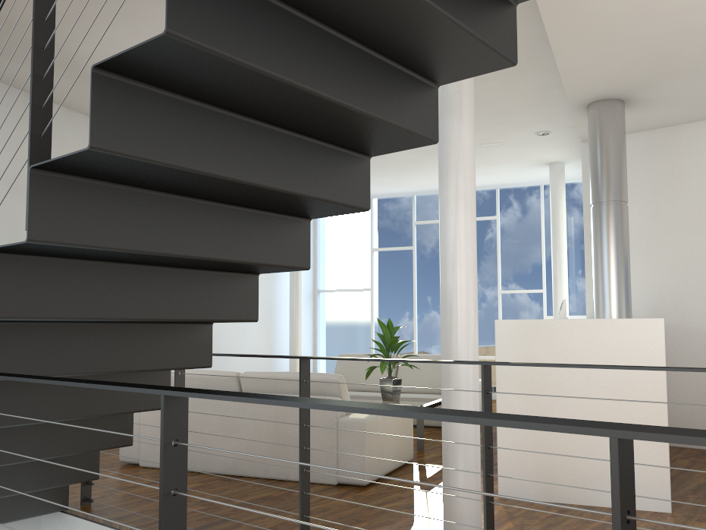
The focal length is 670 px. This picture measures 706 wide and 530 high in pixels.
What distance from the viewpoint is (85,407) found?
2.33 meters

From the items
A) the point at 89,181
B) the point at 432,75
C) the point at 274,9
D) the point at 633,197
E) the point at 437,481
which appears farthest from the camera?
the point at 633,197

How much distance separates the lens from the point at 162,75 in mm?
1403

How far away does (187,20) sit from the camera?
124 cm

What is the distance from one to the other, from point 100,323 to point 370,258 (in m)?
6.27

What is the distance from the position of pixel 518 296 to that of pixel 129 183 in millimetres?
6433

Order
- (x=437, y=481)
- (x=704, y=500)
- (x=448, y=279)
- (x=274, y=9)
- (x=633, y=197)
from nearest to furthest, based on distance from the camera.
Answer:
(x=274, y=9) → (x=448, y=279) → (x=704, y=500) → (x=437, y=481) → (x=633, y=197)

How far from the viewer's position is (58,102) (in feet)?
15.7

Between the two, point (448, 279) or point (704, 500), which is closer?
point (448, 279)

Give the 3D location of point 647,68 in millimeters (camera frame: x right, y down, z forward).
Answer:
(1598, -1061, 3652)

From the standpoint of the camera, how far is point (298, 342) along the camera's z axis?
7.45 metres

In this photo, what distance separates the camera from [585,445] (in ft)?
10.00

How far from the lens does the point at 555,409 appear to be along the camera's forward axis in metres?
3.11

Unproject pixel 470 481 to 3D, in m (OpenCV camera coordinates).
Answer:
(0.45, 0.83, 2.55)

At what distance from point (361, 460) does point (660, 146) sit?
3.09m

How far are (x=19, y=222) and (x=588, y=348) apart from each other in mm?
3642

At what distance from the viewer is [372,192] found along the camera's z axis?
26.1 ft

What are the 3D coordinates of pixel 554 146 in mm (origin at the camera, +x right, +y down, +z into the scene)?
(1791, -1046, 5978)

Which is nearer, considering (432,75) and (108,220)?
(108,220)

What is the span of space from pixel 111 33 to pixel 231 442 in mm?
2320

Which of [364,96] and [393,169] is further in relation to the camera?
[393,169]

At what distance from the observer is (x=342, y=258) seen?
333 inches

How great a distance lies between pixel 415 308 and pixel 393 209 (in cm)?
125
